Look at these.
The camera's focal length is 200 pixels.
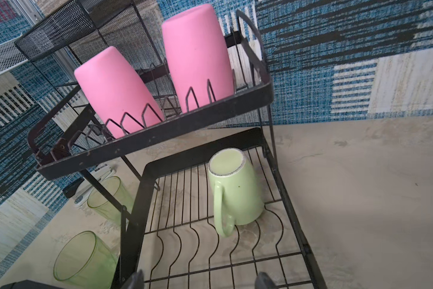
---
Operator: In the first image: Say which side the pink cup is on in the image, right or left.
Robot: left
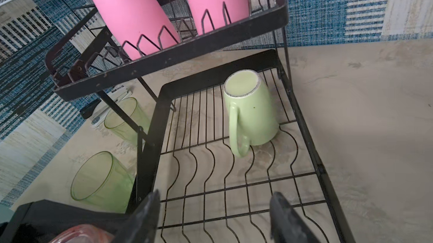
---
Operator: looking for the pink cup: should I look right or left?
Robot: left
